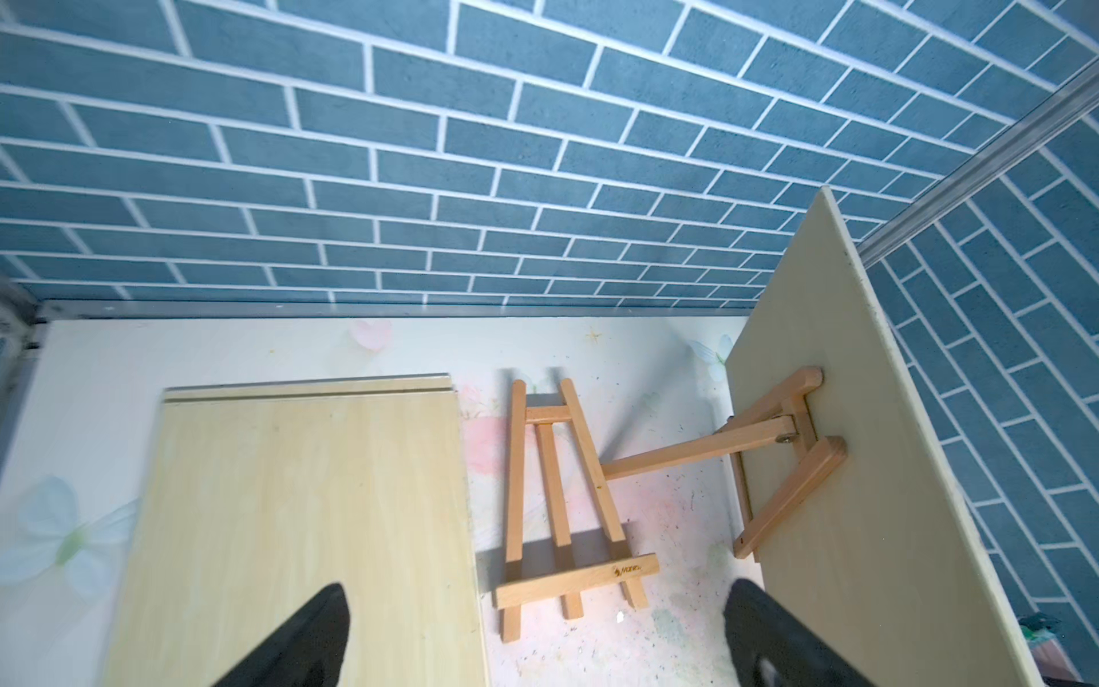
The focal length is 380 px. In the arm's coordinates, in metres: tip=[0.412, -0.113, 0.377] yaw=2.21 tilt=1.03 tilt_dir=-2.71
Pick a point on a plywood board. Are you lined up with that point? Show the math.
Plywood board: at (299, 494)
Going straight down, the gripper lands at: (422, 603)
Gap right in the picture: about -0.139 m
Gap up in the picture: about 0.093 m
Picture right, in the arm's axes = (cos(yaw), sin(yaw)) = (cos(2.21), sin(2.21)) = (-0.597, 0.803)
Picture up, in the arm's axes = (-sin(yaw), cos(yaw)) = (-0.803, -0.597)
Move = gap right * picture right + gap up * picture up = -0.139 * (-0.597, 0.803) + 0.093 * (-0.803, -0.597) = (0.008, -0.167) m
Target = tip + move = (0.412, -0.113) + (0.008, -0.167) = (0.420, -0.280) m
Length of the move = sqrt(0.008^2 + (-0.167)^2) = 0.167 m
Lined up (within 0.02 m)? 0.167 >= 0.02, so no
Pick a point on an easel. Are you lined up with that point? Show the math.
Easel: at (776, 421)
Going straight down, the gripper lands at: (422, 603)
Gap right in the picture: about 0.302 m
Gap up in the picture: about 0.141 m
Picture right, in the arm's axes = (cos(yaw), sin(yaw)) = (cos(2.21), sin(2.21)) = (-0.597, 0.803)
Picture up, in the arm's axes = (-sin(yaw), cos(yaw)) = (-0.803, -0.597)
Move = gap right * picture right + gap up * picture up = 0.302 * (-0.597, 0.803) + 0.141 * (-0.803, -0.597) = (-0.294, 0.158) m
Target = tip + move = (0.412, -0.113) + (-0.294, 0.158) = (0.118, 0.045) m
Length of the move = sqrt((-0.294)^2 + 0.158^2) = 0.334 m
Lined up (within 0.02 m)? 0.334 >= 0.02, so no
